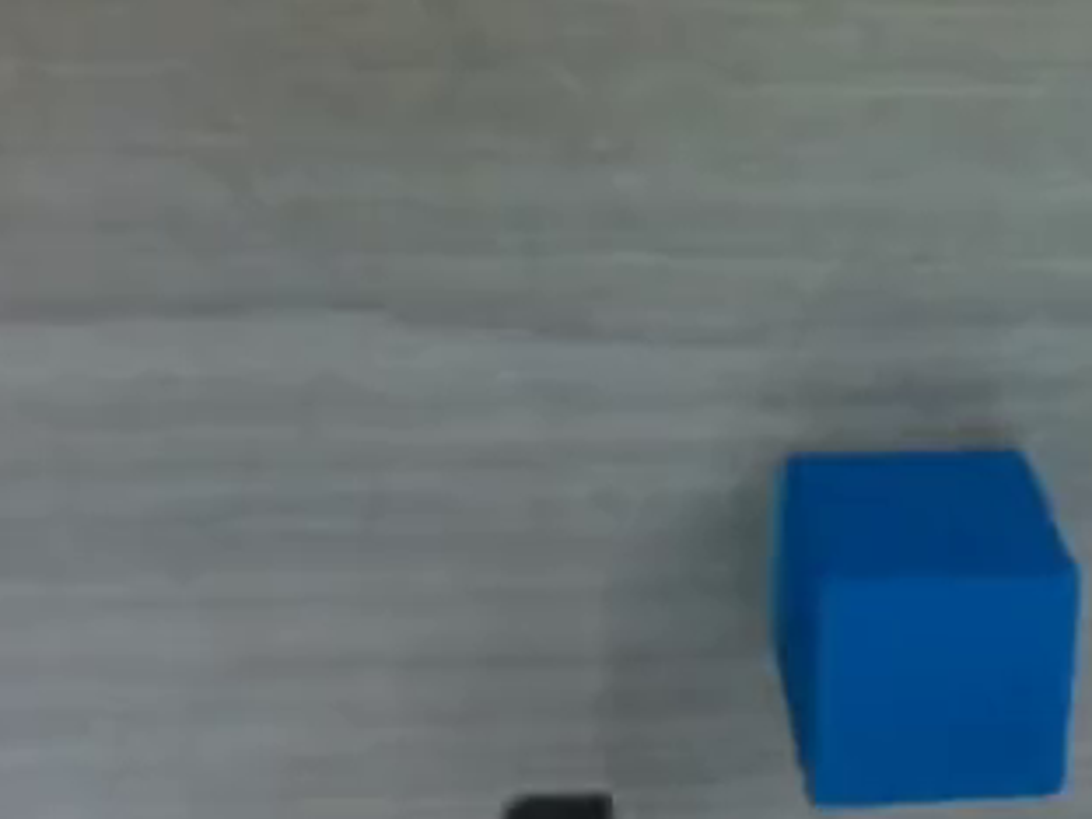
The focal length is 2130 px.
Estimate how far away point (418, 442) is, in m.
0.217
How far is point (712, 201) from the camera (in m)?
0.213
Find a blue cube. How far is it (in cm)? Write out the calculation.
Location: (925, 572)
Edge pixels: (927, 453), (927, 799)
Span in the image = 799 − 453 = 346 px
True span ≈ 3.4 cm
Depth = focal length × true span / span in the image = 2130 × 3.4 / 346 = 20.9 cm
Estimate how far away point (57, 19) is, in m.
0.198
